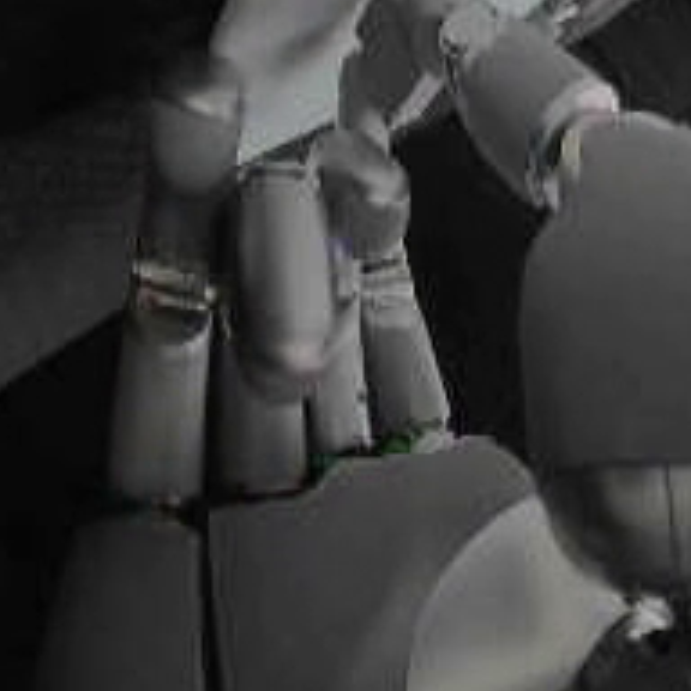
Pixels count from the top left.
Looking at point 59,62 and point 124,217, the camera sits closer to point 59,62.
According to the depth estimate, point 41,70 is 8.0 cm from the camera.
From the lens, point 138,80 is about 10.2 cm away.
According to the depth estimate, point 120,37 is 8.6 cm from the camera.
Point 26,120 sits 9.0 cm from the camera.
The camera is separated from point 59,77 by 8.5 cm.
